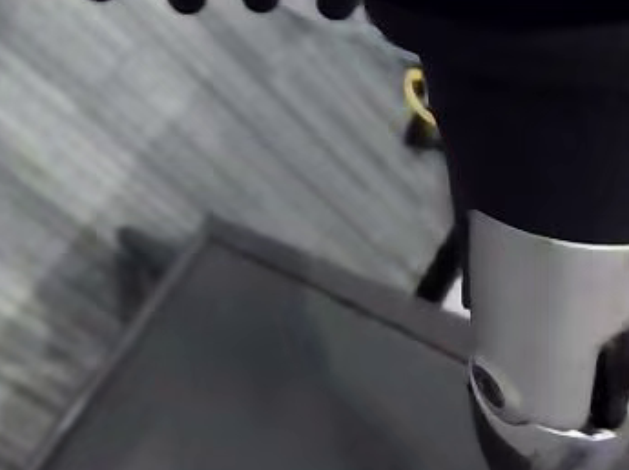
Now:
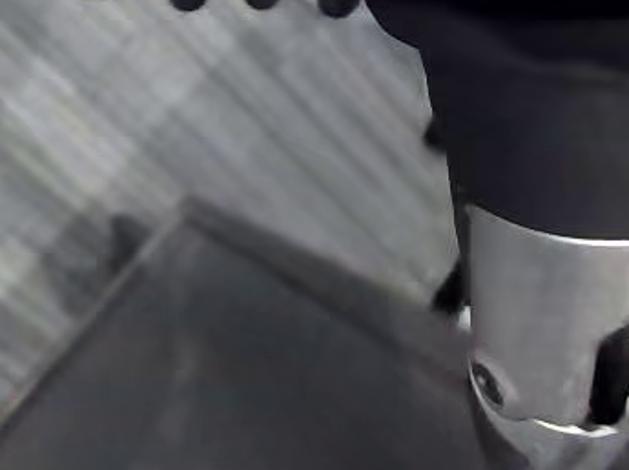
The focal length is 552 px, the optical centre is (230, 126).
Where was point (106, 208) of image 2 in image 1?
[111, 221]
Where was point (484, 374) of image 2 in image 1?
on the gripper
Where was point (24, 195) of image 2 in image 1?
[31, 213]
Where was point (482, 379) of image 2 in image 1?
on the gripper
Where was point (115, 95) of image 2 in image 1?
[117, 110]
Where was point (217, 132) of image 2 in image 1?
[214, 141]
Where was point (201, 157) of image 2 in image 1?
[200, 167]
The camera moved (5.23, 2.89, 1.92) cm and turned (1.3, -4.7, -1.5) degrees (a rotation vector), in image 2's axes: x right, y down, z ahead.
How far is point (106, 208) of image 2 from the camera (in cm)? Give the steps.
Match in image 1: (111, 221)
Lens distortion: small
With the camera's turn undone = (111, 221) rotated by (-1.3, 4.7, 1.5) degrees = (155, 230)
Shift in x = 155 − 106 = 49 px
Pixels from centre = 155 − 230 = -75 px
Depth = (focal length × move right − pixels from centre × move ahead) / shift = (552 × 5.23 − (-75) × 1.92) / 49 = (2886.96 − (-144)) / 49 = 3030.96 / 49 = 61.9 cm
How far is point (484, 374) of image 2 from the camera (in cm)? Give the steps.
Match in image 1: it moves with the camera, so can't triangulate
Depth by eye ≈ 9.4 cm
